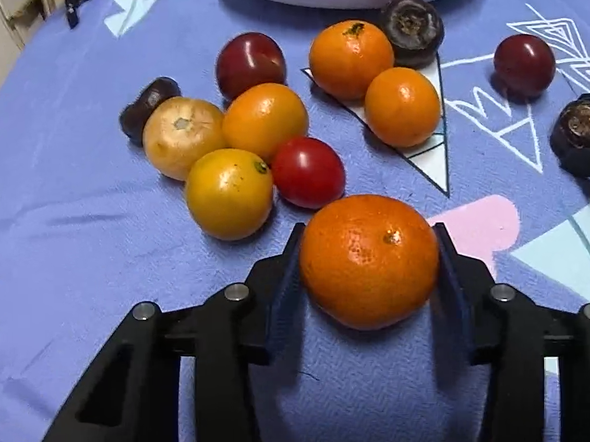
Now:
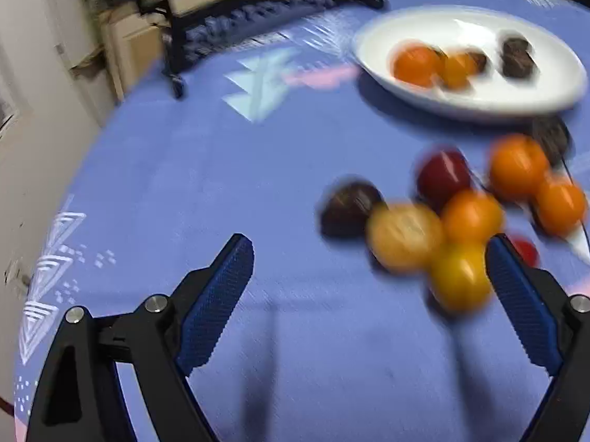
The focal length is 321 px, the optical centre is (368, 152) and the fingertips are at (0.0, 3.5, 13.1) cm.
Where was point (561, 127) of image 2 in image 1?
[430, 16]
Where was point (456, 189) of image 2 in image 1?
[256, 81]
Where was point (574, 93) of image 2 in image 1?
out of view
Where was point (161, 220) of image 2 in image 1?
[27, 145]
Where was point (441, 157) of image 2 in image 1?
[241, 42]
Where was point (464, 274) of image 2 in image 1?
[204, 179]
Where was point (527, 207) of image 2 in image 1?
[362, 112]
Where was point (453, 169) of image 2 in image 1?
[251, 55]
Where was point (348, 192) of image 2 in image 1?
[146, 92]
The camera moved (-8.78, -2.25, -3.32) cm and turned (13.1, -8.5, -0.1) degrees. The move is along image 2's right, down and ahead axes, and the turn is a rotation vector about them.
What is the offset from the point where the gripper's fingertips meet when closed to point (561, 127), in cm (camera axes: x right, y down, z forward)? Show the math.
Same point in image 1: (430, 16)
Lens distortion: too large to triangulate
Depth by eye: about 22.1 cm
Right of the camera: about 15.3 cm
Down from the camera: about -2.0 cm
Offset = (right, down, depth) - fingertips = (15.3, -2.0, 22.1) - (0.0, 3.5, 13.1) = (15.3, -5.5, 9.0) cm
Between the fingers? no
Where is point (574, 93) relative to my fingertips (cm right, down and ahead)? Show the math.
Same point in image 1: out of view, so can't triangulate
Depth by eye: about 24.6 cm
Right of the camera: about 18.7 cm
Down from the camera: about -5.4 cm
Offset = (right, down, depth) - fingertips = (18.7, -5.4, 24.6) - (0.0, 3.5, 13.1) = (18.7, -8.9, 11.5) cm
Between the fingers? no
